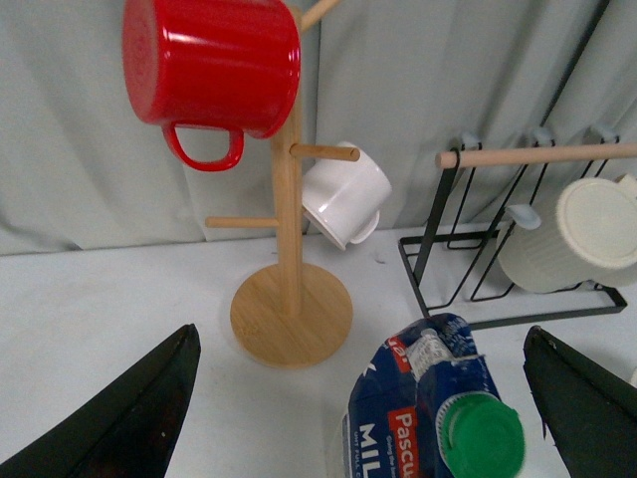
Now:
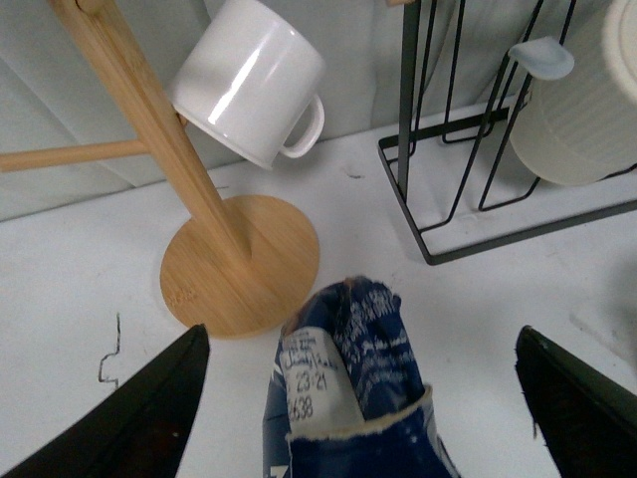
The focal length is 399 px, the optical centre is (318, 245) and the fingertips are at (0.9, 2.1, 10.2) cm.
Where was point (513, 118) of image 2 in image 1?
[502, 242]
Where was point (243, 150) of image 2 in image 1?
[335, 235]
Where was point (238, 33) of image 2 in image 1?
[346, 165]
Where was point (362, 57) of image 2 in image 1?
[402, 182]
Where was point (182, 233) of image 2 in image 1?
[248, 283]
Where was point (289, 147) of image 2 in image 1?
[353, 236]
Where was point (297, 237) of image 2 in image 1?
[337, 300]
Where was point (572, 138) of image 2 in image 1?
[537, 262]
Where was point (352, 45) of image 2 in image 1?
[399, 175]
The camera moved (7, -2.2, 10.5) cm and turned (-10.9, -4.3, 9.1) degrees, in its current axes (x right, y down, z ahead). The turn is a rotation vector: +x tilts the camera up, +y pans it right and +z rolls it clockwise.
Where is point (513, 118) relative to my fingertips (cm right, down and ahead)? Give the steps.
In image 1: (502, 242)
Lens distortion: small
Without the rotation = (502, 242) rotated by (10.9, 4.3, -9.1) degrees = (536, 130)
Parallax in x = 536 − 513 = 23 px
Pixels from centre = 536 − 318 = 218 px
Depth = (focal length × move right − pixels from centre × move ahead) / parallax = (399 × 7 − 218 × 10.5) / 23 = (2793 − 2289) / 23 = 504 / 23 = 21.9 cm
Right of the camera = (x − centre x) × depth / focal length = (513 − 318) × 21.9 / 399 = 10.7 cm
Down from the camera = (y − centre y) × depth / focal length = (118 − 245) × 21.9 / 399 = -7.0 cm
From the fingertips = (right, down, depth) − fingertips = (10.7, -7.0, 21.9) − (0.9, 2.1, 10.2) = (9.8, -9.1, 11.7) cm
Between the fingers? no
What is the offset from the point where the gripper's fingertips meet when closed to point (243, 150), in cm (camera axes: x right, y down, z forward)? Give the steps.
In image 1: (335, 235)
Lens distortion: small
Without the rotation = (335, 235) rotated by (10.9, 4.3, -9.1) degrees = (358, 153)
Parallax in x = 358 − 243 = 115 px
Pixels from centre = 358 − 318 = 40 px
Depth = (focal length × move right − pixels from centre × move ahead) / parallax = (399 × 7 − 40 × 10.5) / 115 = (2793 − 420) / 115 = 2373 / 115 = 20.6 cm
Right of the camera = (x − centre x) × depth / focal length = (243 − 318) × 20.6 / 399 = -3.9 cm
Down from the camera = (y − centre y) × depth / focal length = (150 − 245) × 20.6 / 399 = -4.9 cm
From the fingertips = (right, down, depth) − fingertips = (-3.9, -4.9, 20.6) − (0.9, 2.1, 10.2) = (-4.8, -7.0, 10.4) cm
Between the fingers? no
